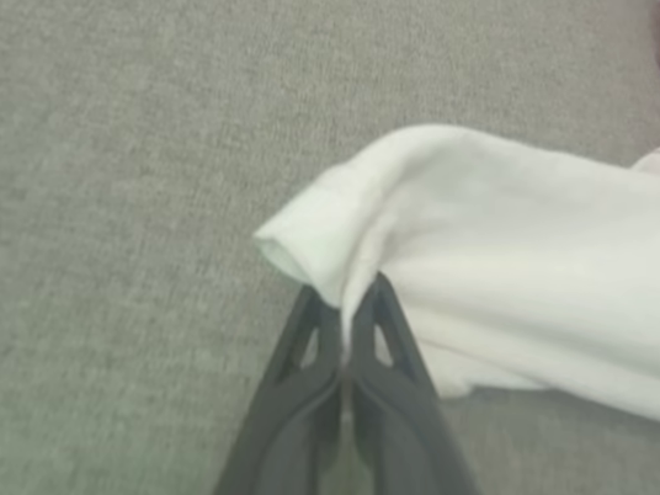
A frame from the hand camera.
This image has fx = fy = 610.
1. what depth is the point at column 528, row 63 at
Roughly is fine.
About 8 in
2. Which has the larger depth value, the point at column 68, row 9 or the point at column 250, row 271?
The point at column 68, row 9
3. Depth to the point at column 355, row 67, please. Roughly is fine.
About 7 in
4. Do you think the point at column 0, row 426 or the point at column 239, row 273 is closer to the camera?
The point at column 0, row 426
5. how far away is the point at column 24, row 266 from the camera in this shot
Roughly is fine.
About 5 in
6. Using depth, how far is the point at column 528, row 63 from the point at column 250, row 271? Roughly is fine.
About 5 in
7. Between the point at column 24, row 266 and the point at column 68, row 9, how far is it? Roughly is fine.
About 3 in
